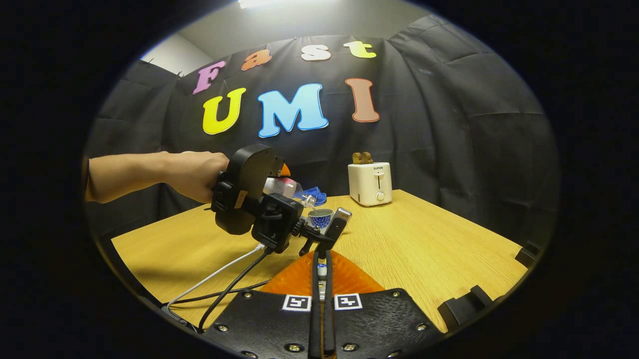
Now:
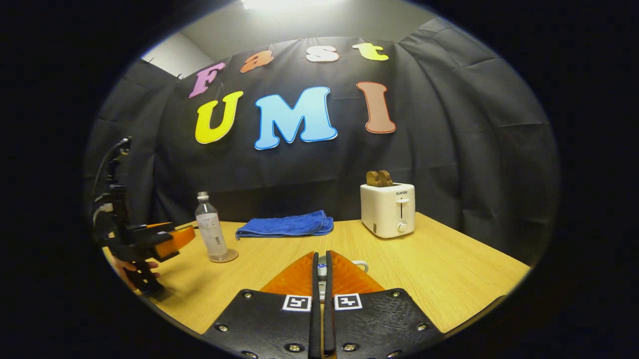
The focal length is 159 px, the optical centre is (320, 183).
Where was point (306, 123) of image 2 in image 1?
[302, 114]
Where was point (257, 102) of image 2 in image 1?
[259, 98]
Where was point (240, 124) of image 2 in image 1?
[244, 117]
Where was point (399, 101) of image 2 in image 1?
[383, 94]
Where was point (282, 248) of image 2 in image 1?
hidden
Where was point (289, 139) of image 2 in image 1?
[288, 128]
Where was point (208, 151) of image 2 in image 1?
[216, 141]
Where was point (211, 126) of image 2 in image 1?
[218, 119]
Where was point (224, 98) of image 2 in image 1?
[229, 94]
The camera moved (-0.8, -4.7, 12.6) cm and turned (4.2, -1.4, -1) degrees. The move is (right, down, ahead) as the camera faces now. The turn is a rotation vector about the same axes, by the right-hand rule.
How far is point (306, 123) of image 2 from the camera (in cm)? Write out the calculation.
Same point in image 1: (302, 114)
Lens distortion: too large to triangulate
Depth by eye ≈ 62.9 cm
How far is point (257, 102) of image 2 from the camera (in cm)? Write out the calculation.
Same point in image 1: (259, 98)
Lens distortion: too large to triangulate
Depth by eye ≈ 63.6 cm
